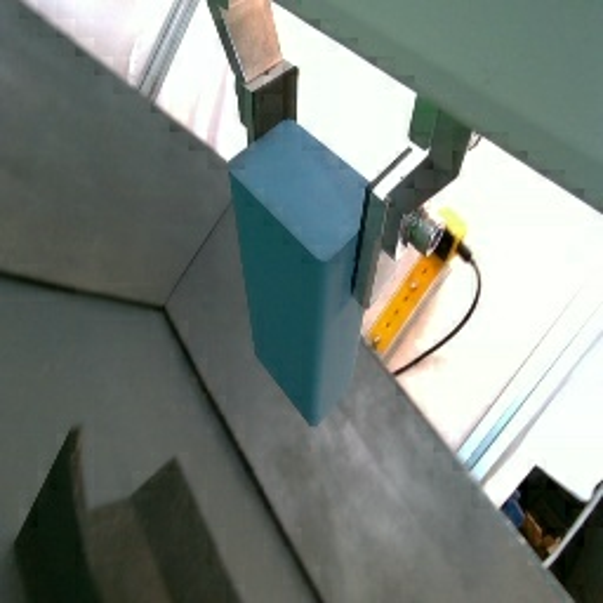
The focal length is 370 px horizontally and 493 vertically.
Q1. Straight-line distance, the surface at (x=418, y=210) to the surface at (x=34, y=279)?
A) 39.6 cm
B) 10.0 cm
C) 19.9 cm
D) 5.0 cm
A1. A

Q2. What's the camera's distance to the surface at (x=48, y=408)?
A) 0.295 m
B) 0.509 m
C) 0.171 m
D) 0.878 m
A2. A

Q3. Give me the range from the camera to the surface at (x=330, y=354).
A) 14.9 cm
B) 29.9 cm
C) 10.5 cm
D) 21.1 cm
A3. A

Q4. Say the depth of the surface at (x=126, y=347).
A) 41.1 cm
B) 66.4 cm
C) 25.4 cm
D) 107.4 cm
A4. A

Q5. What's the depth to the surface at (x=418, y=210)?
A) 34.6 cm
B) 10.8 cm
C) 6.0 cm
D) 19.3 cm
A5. B

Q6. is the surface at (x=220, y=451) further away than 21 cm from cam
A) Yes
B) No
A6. A

